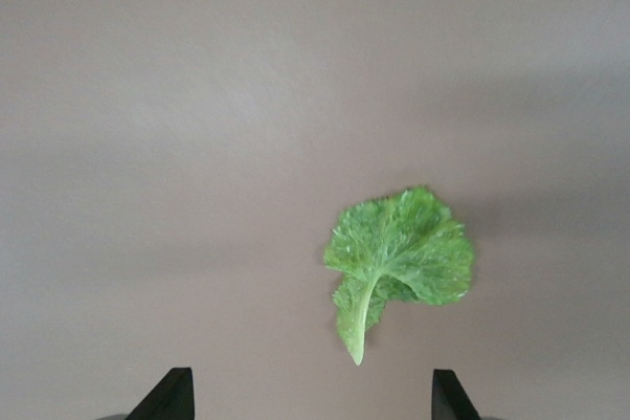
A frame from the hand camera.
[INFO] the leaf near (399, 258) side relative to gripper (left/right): right
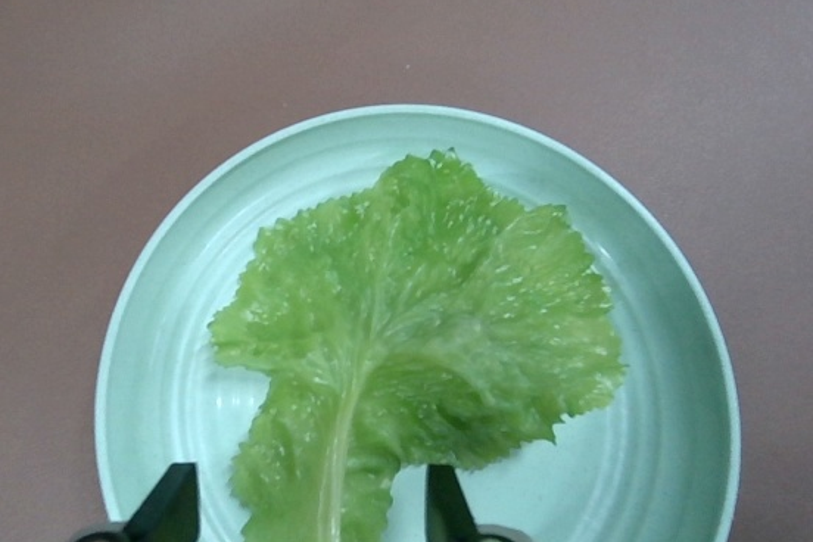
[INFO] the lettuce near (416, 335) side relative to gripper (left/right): right
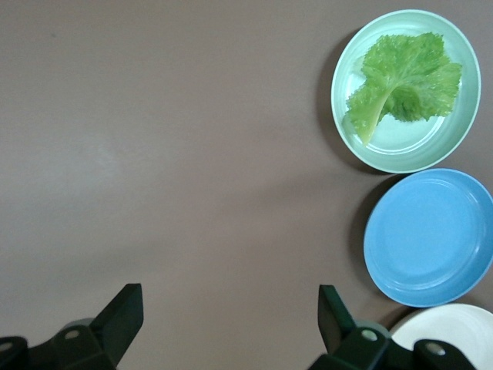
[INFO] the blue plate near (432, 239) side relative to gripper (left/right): right
